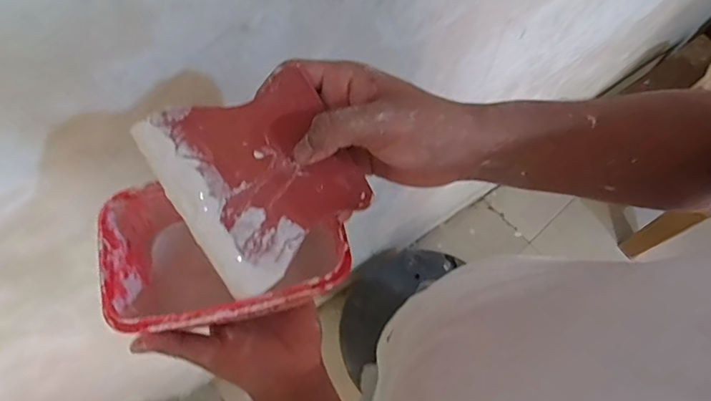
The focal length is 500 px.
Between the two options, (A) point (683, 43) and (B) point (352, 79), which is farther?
(A) point (683, 43)

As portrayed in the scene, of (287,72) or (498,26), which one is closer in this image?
(287,72)

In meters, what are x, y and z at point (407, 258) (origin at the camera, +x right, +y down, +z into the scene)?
(0.163, 0.183, 1.560)

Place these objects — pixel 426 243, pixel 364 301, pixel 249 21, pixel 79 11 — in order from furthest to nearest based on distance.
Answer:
pixel 426 243, pixel 364 301, pixel 249 21, pixel 79 11

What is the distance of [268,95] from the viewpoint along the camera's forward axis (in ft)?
0.983

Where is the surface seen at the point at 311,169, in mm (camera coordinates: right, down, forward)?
(-27, -19, 308)

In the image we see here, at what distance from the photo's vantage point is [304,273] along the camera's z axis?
39.4 centimetres

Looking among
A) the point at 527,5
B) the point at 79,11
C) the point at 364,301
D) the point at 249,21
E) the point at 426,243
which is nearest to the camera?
the point at 79,11

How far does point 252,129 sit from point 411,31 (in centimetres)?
29.5

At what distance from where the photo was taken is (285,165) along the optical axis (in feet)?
1.002

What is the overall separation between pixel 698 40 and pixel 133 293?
1799 mm

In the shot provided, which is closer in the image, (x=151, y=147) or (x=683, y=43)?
(x=151, y=147)

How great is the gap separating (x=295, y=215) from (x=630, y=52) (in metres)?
1.293

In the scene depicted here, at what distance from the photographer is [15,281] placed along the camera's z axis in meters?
0.469

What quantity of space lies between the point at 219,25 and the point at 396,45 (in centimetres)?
22.7

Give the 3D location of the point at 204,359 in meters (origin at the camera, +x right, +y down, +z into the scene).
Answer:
(-0.108, 0.114, 0.354)

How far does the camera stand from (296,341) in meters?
0.391

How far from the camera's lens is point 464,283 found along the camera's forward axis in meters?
0.442

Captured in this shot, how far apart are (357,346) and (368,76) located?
1.291m

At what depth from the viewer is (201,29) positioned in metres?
0.351

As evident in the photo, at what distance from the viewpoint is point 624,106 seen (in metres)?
0.323

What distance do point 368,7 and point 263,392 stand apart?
0.337 meters

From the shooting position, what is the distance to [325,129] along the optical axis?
0.280 metres
